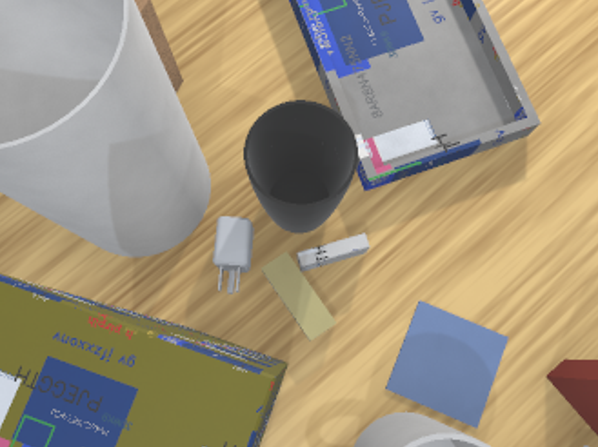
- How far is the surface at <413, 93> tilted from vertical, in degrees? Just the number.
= 90
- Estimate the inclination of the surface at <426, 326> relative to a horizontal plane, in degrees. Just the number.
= 0
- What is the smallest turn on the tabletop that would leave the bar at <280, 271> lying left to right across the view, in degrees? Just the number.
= 56
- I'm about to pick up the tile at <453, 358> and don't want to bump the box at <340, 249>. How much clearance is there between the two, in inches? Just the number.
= 2.1
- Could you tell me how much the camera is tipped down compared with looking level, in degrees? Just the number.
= 74
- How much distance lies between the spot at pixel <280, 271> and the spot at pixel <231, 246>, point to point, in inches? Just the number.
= 1.6
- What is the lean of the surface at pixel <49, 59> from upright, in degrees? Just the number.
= 0
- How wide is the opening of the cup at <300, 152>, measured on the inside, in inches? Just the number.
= 2.5
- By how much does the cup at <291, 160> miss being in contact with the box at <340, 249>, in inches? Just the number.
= 0.6
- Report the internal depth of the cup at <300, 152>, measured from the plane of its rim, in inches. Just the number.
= 3.5
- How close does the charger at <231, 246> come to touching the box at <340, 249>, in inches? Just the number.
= 1.4
